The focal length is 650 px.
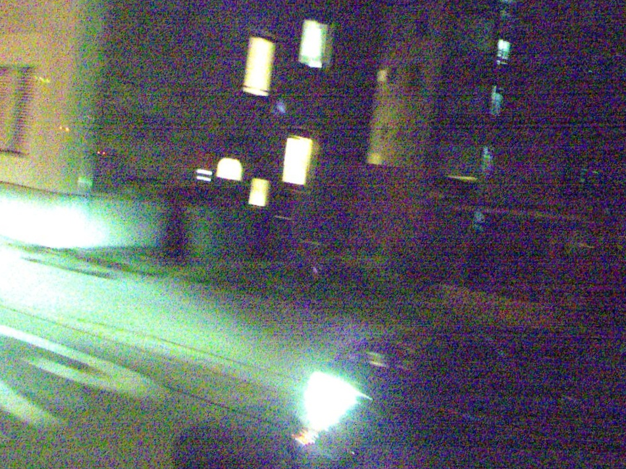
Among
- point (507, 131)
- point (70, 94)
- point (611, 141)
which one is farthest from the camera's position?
point (611, 141)

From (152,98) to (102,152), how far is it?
155 cm

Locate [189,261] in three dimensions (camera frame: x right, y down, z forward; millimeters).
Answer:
(-2187, 458, 11426)

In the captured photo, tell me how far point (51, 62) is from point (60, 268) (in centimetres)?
416

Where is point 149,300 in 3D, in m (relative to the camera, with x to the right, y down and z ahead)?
(-2.00, 0.78, 7.88)

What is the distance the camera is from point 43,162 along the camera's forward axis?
11.4 m

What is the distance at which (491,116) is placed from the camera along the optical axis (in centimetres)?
3230

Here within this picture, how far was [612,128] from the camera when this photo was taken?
5412cm

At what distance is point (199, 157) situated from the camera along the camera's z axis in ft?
45.7

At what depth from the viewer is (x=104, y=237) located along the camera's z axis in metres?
12.0

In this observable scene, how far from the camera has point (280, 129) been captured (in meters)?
16.2

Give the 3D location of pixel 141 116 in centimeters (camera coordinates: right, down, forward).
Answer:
(-335, -223, 1245)

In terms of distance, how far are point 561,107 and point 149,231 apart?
2858cm

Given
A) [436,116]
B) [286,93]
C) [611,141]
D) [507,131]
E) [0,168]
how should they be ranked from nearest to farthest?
1. [0,168]
2. [286,93]
3. [507,131]
4. [436,116]
5. [611,141]

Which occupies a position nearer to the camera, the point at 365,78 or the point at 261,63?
the point at 261,63

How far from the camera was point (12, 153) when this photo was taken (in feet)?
39.2

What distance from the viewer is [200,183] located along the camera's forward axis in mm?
14119

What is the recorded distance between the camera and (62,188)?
441 inches

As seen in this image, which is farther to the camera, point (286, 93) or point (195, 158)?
point (286, 93)

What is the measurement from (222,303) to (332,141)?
35.8 ft

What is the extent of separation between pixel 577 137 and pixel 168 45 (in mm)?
50250

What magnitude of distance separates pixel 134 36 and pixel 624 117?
49.8 m

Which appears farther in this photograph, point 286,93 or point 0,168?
point 286,93
